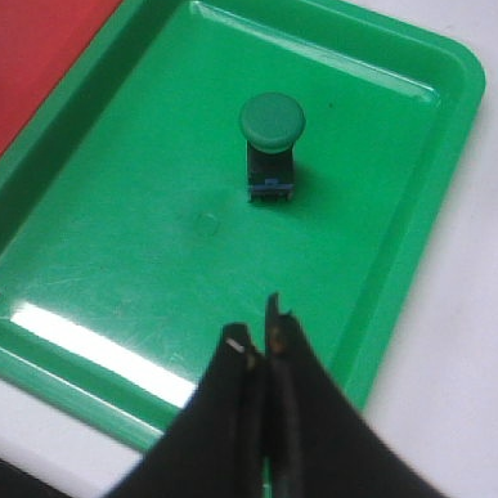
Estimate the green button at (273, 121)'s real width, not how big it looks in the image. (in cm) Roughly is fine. Somewhere near 4 cm.
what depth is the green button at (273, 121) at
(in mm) Maybe 360 mm.
